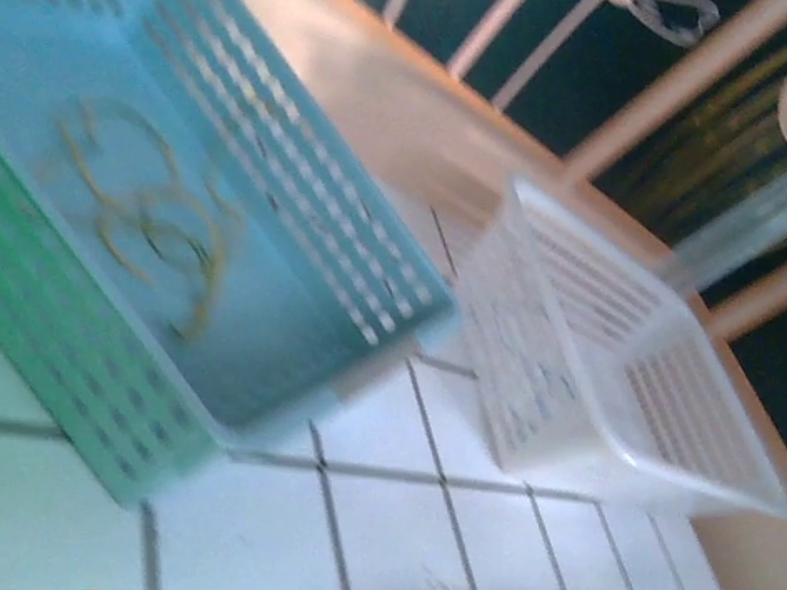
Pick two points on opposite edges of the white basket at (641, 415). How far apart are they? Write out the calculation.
True span ≈ 34.0 cm
Edge pixels: (459, 284), (775, 513)
Span in the image = sqrt((775 - 459)^2 + (513 - 284)^2) = 390 px
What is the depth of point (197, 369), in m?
0.332
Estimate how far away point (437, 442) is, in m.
0.451
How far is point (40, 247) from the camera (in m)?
0.226
